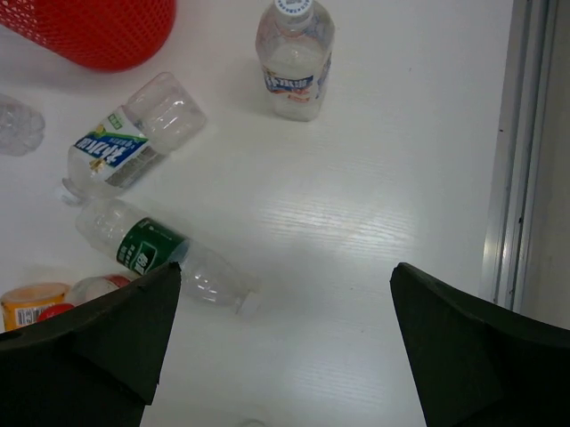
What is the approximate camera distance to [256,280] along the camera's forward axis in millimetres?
439

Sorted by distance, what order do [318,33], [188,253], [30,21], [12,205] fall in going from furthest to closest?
1. [12,205]
2. [188,253]
3. [30,21]
4. [318,33]

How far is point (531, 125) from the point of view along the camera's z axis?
1.478 ft

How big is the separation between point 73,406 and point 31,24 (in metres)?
0.39

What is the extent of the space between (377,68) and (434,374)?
1.374 feet

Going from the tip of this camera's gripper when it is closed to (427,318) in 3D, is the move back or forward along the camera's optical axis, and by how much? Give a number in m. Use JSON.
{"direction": "back", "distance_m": 0.038}

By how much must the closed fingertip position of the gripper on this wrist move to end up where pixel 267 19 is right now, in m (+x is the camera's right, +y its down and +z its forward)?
(-0.016, -0.180, 0.127)

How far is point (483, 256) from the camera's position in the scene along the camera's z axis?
17.00 inches

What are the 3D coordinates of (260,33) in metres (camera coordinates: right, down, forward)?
(-0.026, -0.154, 0.290)

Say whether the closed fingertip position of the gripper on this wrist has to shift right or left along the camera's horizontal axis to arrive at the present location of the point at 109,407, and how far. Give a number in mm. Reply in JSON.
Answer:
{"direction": "left", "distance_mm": 44}

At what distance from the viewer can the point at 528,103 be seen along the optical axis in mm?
449

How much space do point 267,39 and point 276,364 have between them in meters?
0.36

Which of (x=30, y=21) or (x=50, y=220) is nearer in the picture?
(x=30, y=21)

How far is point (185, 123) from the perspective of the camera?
40.9 cm

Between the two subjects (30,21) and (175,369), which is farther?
(175,369)

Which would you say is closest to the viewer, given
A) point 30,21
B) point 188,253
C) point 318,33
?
point 318,33

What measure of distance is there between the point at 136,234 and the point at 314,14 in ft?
0.93

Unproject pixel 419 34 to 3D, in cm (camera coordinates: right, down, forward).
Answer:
(16.4, -23.5, 44.4)

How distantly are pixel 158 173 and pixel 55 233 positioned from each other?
0.15 metres

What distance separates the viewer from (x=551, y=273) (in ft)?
1.40

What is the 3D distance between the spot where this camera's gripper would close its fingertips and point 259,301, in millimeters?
302

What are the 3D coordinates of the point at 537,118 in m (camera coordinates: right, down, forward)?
(0.321, -0.130, 0.452)

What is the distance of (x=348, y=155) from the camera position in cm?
44.1

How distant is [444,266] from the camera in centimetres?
43.2

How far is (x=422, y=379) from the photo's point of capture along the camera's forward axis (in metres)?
0.12

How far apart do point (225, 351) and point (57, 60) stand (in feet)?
1.45
